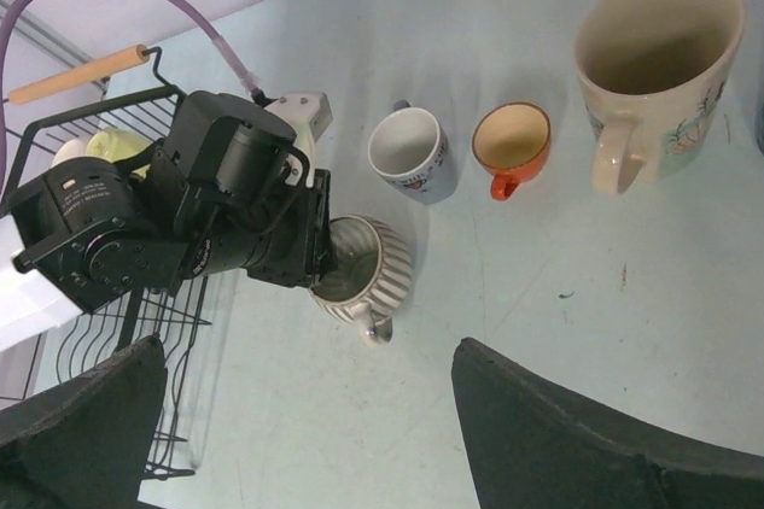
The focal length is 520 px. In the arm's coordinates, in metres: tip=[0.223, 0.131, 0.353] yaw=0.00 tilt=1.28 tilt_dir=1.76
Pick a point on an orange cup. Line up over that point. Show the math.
Orange cup: pixel (513, 129)
Where the gripper would land: (533, 426)
Offset right in the picture ≈ 0.022 m (measured parallel to the ground, though from here the point appears left of the landing spot)
Offset up in the picture ≈ 0.259 m
Picture right, in the arm's axes = (cos(yaw), sin(yaw)) = (cos(0.00), sin(0.00)) = (1.000, 0.000)
Picture up, in the arm's axes = (-sin(yaw), cos(yaw)) = (0.000, 1.000)
Move = offset right × picture right + offset up × picture up = 0.022 × (1.000, 0.000) + 0.259 × (0.000, 1.000) = (0.022, 0.259) m
Goal = tip + move = (0.223, 0.131) + (0.022, 0.259) = (0.245, 0.390) m
Length of the move = √(0.022² + 0.259²) = 0.260 m
Lined up to begin with (within 0.02 m)? 0.260 ≥ 0.02, so no
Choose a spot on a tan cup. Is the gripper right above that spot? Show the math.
Tan cup: pixel (655, 47)
Where the gripper would land: (533, 426)
Offset right in the picture ≈ 0.131 m
Offset up in the picture ≈ 0.244 m
Picture right, in the arm's axes = (cos(yaw), sin(yaw)) = (cos(0.00), sin(0.00)) = (1.000, 0.000)
Picture up, in the arm's axes = (-sin(yaw), cos(yaw)) = (0.000, 1.000)
Move = offset right × picture right + offset up × picture up = 0.131 × (1.000, 0.000) + 0.244 × (0.000, 1.000) = (0.131, 0.244) m
Goal = tip + move = (0.223, 0.131) + (0.131, 0.244) = (0.354, 0.375) m
Length of the move = √(0.131² + 0.244²) = 0.277 m
Lined up (within 0.02 m)? 0.277 ≥ 0.02, so no
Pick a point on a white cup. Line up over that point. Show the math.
White cup: pixel (409, 151)
Where the gripper would land: (533, 426)
Offset right in the picture ≈ -0.071 m
Offset up in the picture ≈ 0.258 m
Picture right, in the arm's axes = (cos(yaw), sin(yaw)) = (cos(0.00), sin(0.00)) = (1.000, 0.000)
Picture up, in the arm's axes = (-sin(yaw), cos(yaw)) = (0.000, 1.000)
Move = offset right × picture right + offset up × picture up = -0.071 × (1.000, 0.000) + 0.258 × (0.000, 1.000) = (-0.071, 0.258) m
Goal = tip + move = (0.223, 0.131) + (-0.071, 0.258) = (0.152, 0.389) m
Length of the move = √((-0.071)² + 0.258²) = 0.268 m
Lined up to begin with (within 0.02 m)? 0.268 ≥ 0.02, so no
